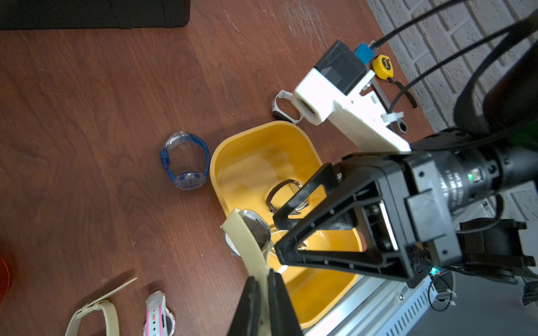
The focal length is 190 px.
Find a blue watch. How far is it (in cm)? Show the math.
Location: (191, 180)
Edge pixels: (174, 134), (200, 186)
Size in the image = sqrt((200 - 174)^2 + (186 - 134)^2) = 58 px
Real size: about 8.0 cm
Depth = focal length * real size / size in the image = 190 * 8.0 / 58 = 26.2 cm
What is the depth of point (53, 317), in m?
0.201
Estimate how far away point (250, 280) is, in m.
0.083
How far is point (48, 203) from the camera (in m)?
0.223
